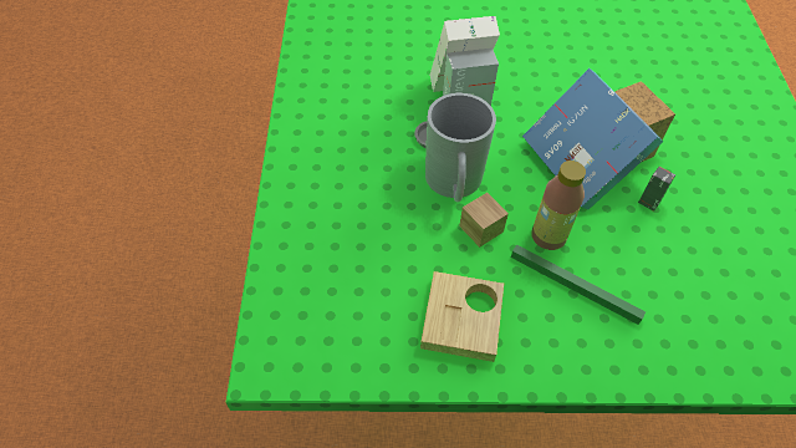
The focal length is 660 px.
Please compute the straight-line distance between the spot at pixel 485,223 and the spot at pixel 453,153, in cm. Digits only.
9.8
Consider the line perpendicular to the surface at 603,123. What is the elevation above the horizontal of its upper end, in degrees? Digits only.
44
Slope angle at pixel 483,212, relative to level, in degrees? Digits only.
0
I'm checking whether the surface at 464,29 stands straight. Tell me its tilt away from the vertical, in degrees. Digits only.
69
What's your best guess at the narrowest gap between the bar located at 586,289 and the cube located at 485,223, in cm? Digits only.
3.1
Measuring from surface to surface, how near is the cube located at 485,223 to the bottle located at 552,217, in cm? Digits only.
3.7
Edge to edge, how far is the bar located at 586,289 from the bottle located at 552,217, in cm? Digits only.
2.4
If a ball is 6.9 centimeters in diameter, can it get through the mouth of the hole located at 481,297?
nope
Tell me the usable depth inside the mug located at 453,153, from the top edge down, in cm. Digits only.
11.3
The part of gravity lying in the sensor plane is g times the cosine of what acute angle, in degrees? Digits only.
55
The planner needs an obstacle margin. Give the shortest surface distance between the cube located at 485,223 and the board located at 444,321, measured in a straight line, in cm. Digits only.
6.0
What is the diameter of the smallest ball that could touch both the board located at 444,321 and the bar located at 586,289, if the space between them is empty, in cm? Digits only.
5.1
